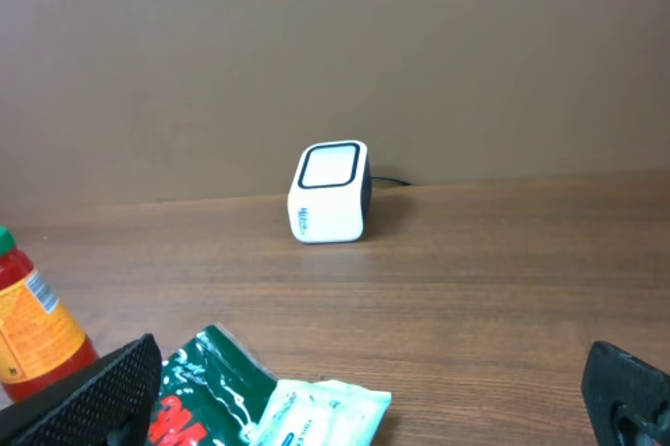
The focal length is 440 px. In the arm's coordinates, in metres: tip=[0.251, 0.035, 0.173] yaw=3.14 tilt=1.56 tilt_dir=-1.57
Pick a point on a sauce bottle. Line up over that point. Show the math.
Sauce bottle: pixel (34, 342)
Going straight down, the gripper lands: below the picture
Gap right in the picture ≈ -0.265 m
Gap up in the picture ≈ 0.167 m
Picture right, in the arm's axes = (cos(yaw), sin(yaw)) = (cos(3.14), sin(3.14)) = (-1.000, 0.002)
Picture up, in the arm's axes = (-sin(yaw), cos(yaw)) = (-0.002, -1.000)
Move = gap right × picture right + gap up × picture up = -0.265 × (-1.000, 0.002) + 0.167 × (-0.002, -1.000) = (0.265, -0.168) m
Target = tip + move = (0.251, 0.035) + (0.265, -0.168) = (0.516, -0.133) m
Length of the move = √(0.265² + (-0.168)²) = 0.314 m
Lined up before moving (within 0.02 m)? 0.314 ≥ 0.02, so no
